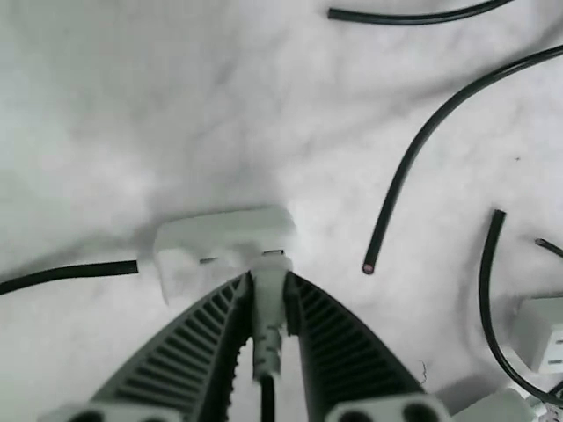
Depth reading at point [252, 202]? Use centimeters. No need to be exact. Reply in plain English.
Point [252, 202] sits about 16 cm away.

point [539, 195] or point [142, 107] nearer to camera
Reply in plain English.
It's point [142, 107].

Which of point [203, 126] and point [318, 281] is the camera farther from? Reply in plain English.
point [318, 281]

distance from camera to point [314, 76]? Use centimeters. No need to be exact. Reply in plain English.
14 cm.

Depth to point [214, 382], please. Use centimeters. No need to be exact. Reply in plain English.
Point [214, 382] sits about 9 cm away.

